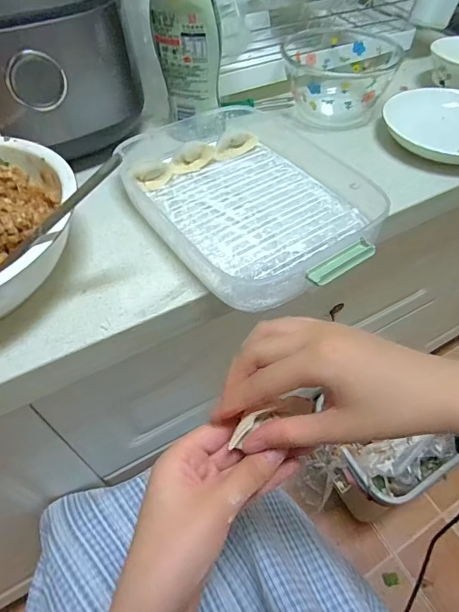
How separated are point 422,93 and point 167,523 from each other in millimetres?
626

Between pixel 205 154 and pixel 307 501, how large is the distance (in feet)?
2.216

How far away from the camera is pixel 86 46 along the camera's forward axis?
0.456 m

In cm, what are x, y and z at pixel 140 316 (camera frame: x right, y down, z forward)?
(-8.0, 0.9, 38.1)

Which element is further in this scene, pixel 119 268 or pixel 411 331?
pixel 411 331

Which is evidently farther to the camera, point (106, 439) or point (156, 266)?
point (106, 439)

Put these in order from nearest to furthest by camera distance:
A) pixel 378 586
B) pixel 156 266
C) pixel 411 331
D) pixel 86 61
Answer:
pixel 156 266, pixel 86 61, pixel 378 586, pixel 411 331

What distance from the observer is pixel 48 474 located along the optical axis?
568mm

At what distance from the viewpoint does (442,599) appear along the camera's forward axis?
84.5 centimetres

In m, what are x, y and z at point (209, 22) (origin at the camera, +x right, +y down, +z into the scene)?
(-0.022, -0.312, 0.443)

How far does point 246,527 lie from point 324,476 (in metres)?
0.362

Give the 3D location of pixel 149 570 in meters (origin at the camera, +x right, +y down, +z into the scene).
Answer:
(-0.038, 0.129, 0.207)

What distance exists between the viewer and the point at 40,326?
37.9cm

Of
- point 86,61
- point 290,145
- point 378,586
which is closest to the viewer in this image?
point 86,61

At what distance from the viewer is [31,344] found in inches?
14.47

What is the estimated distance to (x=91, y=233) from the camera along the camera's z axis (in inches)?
17.65

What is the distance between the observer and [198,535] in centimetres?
21.6

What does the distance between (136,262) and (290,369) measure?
246 mm

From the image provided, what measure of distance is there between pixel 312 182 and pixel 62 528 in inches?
19.88

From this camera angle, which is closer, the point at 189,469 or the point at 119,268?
the point at 189,469

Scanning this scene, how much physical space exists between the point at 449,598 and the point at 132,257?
95.9 cm

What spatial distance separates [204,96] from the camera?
0.505 metres

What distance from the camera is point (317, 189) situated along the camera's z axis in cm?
47.5
